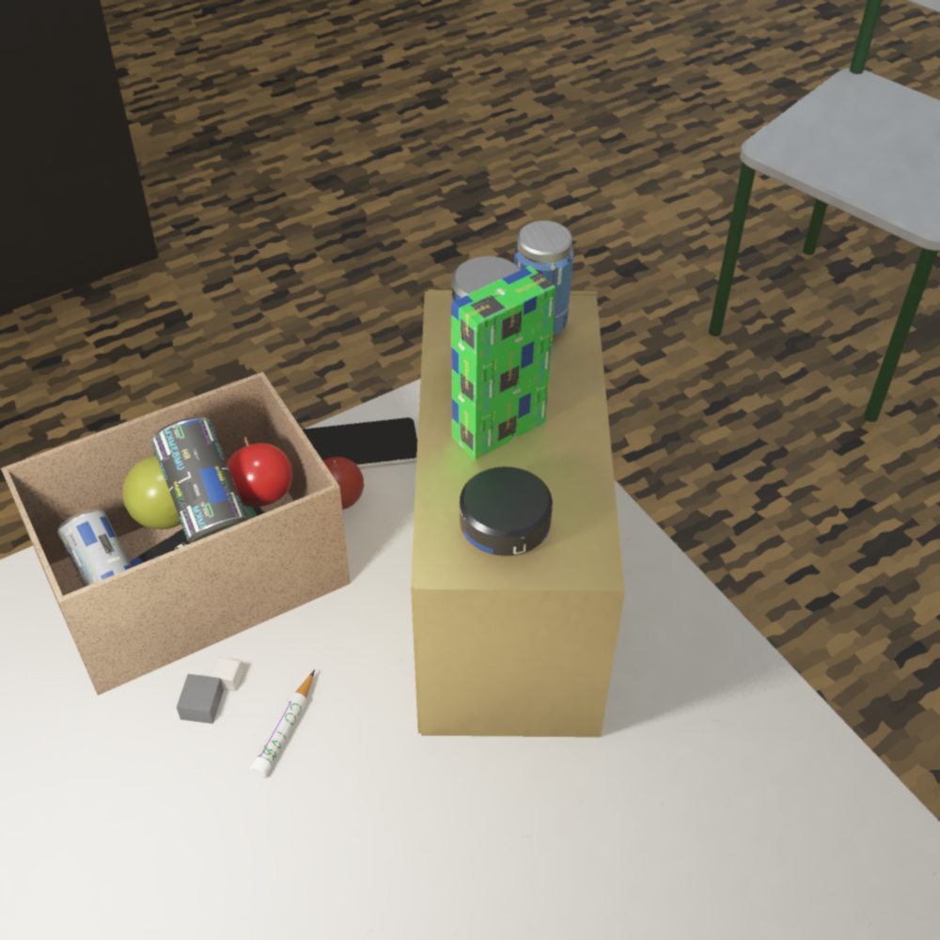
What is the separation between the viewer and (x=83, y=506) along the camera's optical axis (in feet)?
4.58

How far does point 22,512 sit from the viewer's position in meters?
1.26

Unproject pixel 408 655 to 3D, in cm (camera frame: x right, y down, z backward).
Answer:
(-6.8, 20.4, -135.3)

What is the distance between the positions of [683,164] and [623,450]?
3.288ft

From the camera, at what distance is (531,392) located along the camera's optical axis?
1.19 m

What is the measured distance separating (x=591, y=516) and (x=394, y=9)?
2.83m

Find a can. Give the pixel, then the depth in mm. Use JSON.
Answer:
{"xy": [505, 510], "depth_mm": 1112}

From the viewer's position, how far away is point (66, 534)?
130.8 centimetres

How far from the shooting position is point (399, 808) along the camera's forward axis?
4.042 ft

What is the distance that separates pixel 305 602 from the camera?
4.582 ft

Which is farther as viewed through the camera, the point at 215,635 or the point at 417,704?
the point at 215,635

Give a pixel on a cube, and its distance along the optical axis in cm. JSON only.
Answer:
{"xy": [228, 673], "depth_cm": 130.8}

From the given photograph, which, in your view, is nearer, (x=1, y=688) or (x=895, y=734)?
(x=1, y=688)

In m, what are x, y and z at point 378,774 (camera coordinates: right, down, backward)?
(-0.093, 0.310, -1.257)

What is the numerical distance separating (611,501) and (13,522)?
1503 millimetres

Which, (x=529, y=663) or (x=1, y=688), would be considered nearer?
(x=529, y=663)

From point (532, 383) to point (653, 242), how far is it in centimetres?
179.2

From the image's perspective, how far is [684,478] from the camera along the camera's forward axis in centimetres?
238.3

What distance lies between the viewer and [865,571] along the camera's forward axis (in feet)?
7.34
